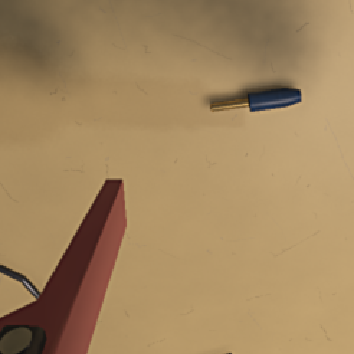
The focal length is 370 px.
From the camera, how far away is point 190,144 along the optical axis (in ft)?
0.596

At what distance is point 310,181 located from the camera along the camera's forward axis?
18.9cm

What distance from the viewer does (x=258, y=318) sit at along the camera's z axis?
24.3cm

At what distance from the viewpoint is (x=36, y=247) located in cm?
22.2

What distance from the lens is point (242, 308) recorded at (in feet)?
0.786

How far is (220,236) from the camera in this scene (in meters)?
0.211
